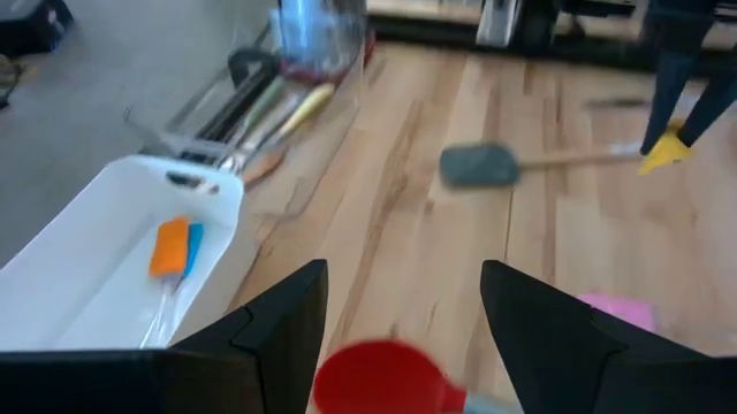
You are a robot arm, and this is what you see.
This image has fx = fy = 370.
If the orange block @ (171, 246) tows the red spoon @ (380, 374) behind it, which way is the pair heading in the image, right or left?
Left
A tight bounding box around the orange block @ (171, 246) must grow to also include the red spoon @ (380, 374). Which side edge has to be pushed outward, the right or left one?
Right
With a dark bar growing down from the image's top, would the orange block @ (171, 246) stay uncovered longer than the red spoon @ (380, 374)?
No
